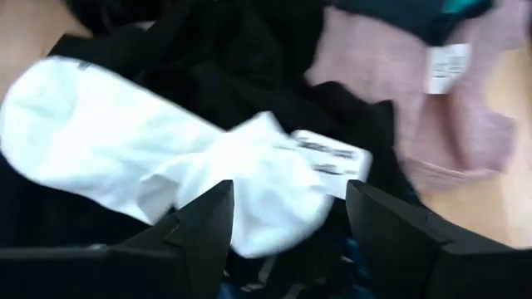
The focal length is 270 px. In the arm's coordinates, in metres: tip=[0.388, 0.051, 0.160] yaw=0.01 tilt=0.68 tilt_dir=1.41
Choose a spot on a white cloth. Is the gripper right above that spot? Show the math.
White cloth: at (102, 141)
Where the gripper would land: (269, 207)
Error right in the image ~ -0.101 m
Error up in the image ~ 0.040 m
Image right, in the arm's axes = (cos(yaw), sin(yaw)) = (cos(0.01), sin(0.01)) = (1.000, 0.010)
Image up, in the arm's axes = (-sin(yaw), cos(yaw)) = (-0.010, 1.000)
Move = error right * image right + error up * image up = -0.101 * (1.000, 0.010) + 0.040 * (-0.010, 1.000) = (-0.101, 0.039) m
Target = tip + move = (0.388, 0.051) + (-0.101, 0.039) = (0.287, 0.090) m
Length of the move = sqrt((-0.101)**2 + 0.039**2) = 0.108 m
Lined up (within 0.02 m)? 0.108 >= 0.02, so no
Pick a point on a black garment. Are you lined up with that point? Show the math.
Black garment: at (418, 16)
Where the gripper would land: (269, 207)
Error right in the image ~ 0.163 m
Error up in the image ~ 0.199 m
Image right, in the arm's axes = (cos(yaw), sin(yaw)) = (cos(0.01), sin(0.01)) = (1.000, 0.010)
Image up, in the arm's axes = (-sin(yaw), cos(yaw)) = (-0.010, 1.000)
Move = error right * image right + error up * image up = 0.163 * (1.000, 0.010) + 0.199 * (-0.010, 1.000) = (0.161, 0.201) m
Target = tip + move = (0.388, 0.051) + (0.161, 0.201) = (0.549, 0.252) m
Length of the move = sqrt(0.161**2 + 0.201**2) = 0.258 m
Lined up (within 0.02 m)? 0.258 >= 0.02, so no
